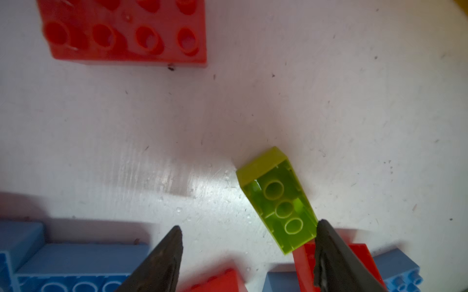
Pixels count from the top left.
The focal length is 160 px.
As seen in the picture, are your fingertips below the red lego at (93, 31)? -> Yep.
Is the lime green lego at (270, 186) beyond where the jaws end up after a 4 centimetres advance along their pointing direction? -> Nope.
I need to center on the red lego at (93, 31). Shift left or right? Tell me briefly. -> Should be left.
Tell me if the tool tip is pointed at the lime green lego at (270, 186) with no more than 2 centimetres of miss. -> Nope.
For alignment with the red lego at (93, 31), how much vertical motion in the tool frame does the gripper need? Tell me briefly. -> 9.6 centimetres up in the tool frame.
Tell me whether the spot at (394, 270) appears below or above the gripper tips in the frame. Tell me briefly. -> In the frame, the spot at (394, 270) is below the gripper tips.
